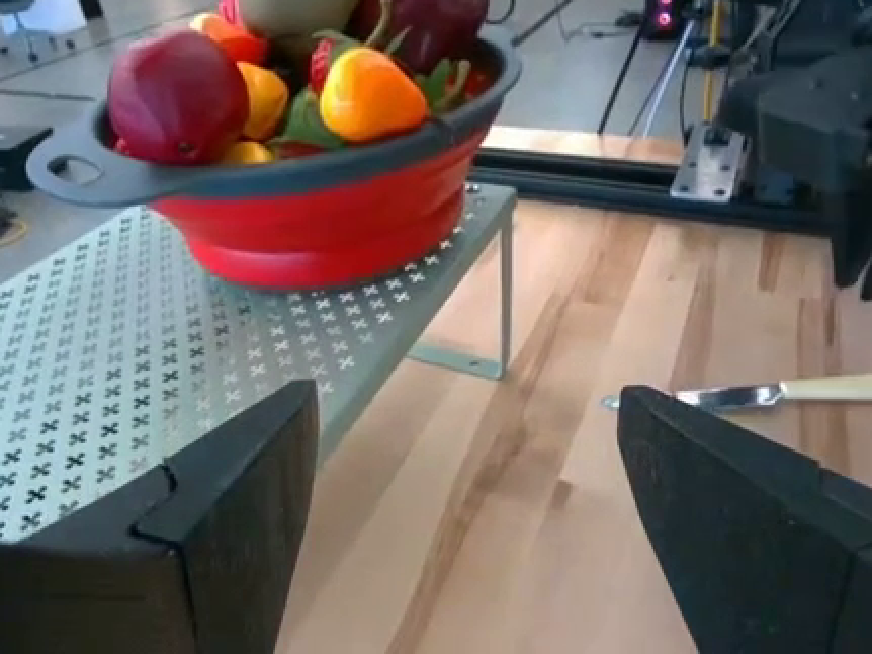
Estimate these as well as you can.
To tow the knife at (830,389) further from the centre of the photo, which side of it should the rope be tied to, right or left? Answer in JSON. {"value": "right"}
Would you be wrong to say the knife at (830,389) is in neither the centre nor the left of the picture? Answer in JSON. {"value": "no"}
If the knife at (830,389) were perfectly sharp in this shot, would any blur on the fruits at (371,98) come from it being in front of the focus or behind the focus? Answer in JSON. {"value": "in front of the focus"}
